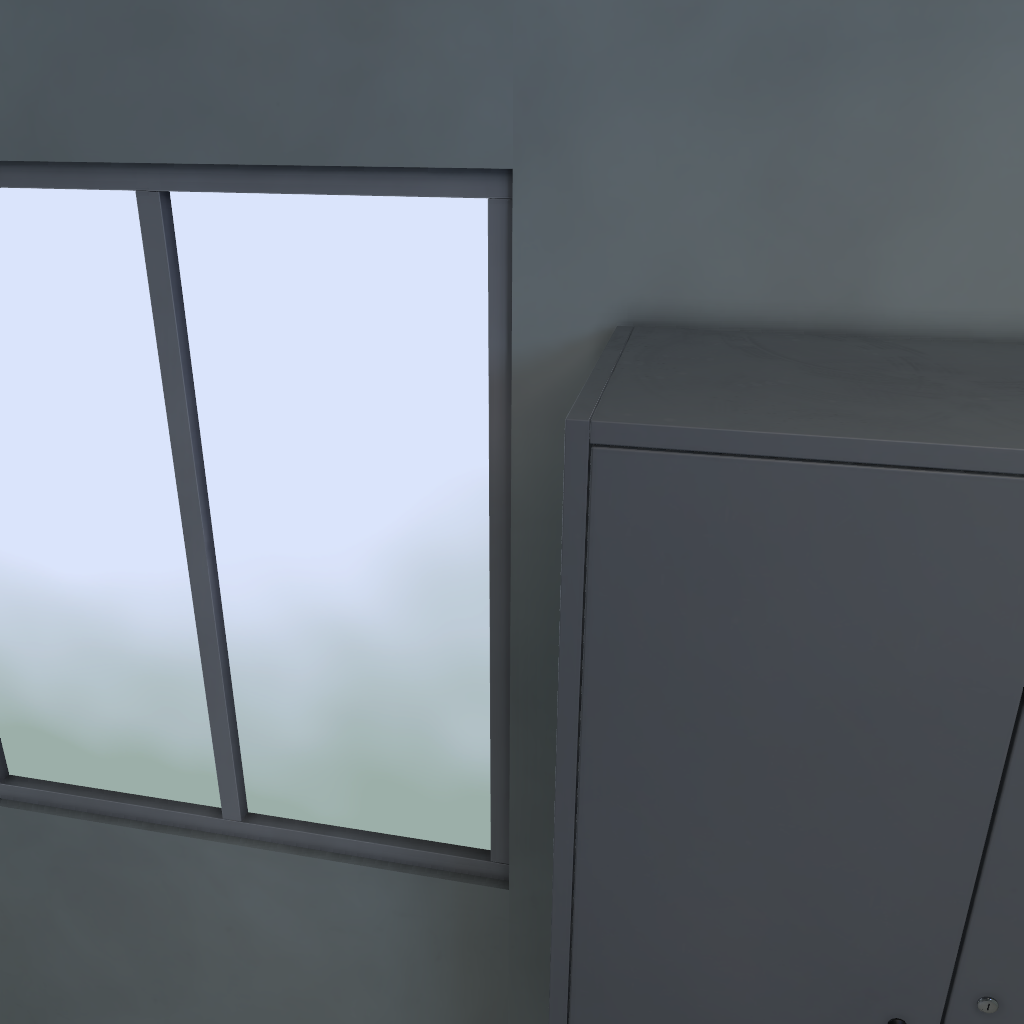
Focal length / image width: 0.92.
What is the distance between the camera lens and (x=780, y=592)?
917mm

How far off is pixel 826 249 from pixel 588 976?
961 millimetres

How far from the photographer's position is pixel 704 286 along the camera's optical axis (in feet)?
4.172

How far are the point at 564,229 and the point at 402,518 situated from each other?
1.777 ft

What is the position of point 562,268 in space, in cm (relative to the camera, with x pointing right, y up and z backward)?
(6.9, 33.5, -130.2)

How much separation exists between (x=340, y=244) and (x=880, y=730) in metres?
0.988

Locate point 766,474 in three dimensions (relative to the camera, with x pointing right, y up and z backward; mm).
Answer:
(235, 35, -876)

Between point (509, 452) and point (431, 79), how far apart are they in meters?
0.527

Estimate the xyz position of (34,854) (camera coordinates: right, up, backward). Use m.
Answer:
(-0.999, -0.717, -1.984)

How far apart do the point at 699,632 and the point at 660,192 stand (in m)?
0.610

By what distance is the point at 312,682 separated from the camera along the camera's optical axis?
1724 mm

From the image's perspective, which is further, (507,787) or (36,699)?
(36,699)

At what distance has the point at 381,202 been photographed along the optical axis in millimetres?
1370

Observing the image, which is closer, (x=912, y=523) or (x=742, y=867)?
(x=912, y=523)

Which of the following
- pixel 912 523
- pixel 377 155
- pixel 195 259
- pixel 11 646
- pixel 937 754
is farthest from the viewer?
pixel 11 646

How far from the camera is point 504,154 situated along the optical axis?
4.140ft

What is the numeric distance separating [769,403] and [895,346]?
0.345 m

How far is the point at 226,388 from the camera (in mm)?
1536

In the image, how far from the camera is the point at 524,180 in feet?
4.164

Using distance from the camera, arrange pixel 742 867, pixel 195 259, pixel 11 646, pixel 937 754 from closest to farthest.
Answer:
pixel 937 754 < pixel 742 867 < pixel 195 259 < pixel 11 646

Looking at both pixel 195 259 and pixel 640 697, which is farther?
pixel 195 259

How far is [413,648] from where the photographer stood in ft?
5.412

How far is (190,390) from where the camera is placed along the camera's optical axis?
1536mm
